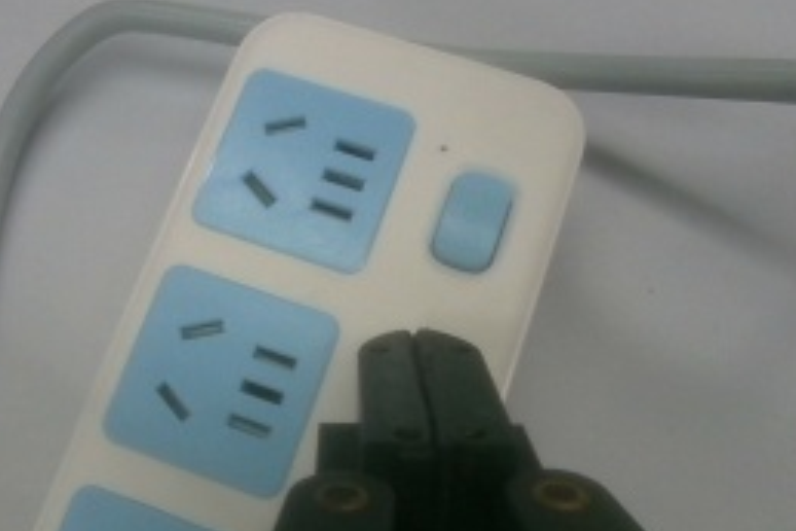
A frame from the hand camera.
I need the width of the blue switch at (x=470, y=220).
approx. 1.2 centimetres
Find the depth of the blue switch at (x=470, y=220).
approx. 12.3 centimetres
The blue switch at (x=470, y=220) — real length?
approx. 1.8 centimetres
